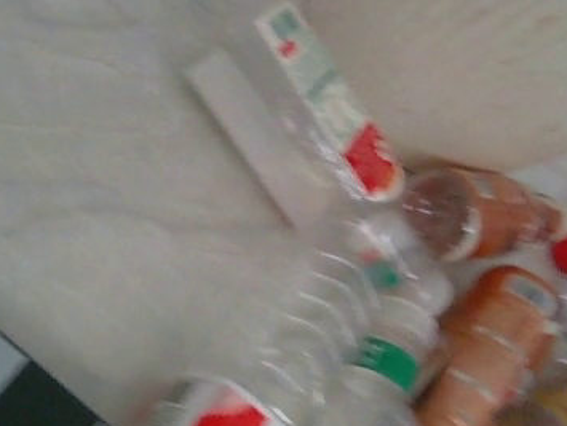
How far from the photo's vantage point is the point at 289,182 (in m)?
0.371

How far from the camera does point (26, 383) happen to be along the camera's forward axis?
0.238 m

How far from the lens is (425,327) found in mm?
352

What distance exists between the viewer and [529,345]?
374mm

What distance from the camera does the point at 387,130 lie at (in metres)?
0.409

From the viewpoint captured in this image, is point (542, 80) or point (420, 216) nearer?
point (542, 80)

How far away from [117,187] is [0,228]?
0.062m

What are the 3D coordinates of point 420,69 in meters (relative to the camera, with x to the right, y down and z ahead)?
(0.078, -0.082, 0.357)

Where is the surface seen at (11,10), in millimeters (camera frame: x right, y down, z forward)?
(-141, -106, 316)

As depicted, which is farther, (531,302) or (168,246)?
(531,302)

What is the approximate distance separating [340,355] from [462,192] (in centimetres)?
12.5

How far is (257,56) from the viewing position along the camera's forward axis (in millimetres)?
318

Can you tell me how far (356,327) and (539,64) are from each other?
165mm

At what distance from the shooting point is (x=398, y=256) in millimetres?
369

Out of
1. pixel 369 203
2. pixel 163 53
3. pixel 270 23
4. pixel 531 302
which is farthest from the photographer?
pixel 531 302

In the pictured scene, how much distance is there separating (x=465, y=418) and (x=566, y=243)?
0.690 ft

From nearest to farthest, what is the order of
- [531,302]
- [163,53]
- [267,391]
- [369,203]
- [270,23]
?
1. [267,391]
2. [270,23]
3. [369,203]
4. [163,53]
5. [531,302]

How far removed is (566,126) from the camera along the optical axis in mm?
348

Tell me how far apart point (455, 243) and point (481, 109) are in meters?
0.080

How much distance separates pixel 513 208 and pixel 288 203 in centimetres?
14.3

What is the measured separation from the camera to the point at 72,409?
0.245m

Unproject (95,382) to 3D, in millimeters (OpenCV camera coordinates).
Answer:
(-88, 79, 292)

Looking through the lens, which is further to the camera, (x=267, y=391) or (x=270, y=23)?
(x=270, y=23)
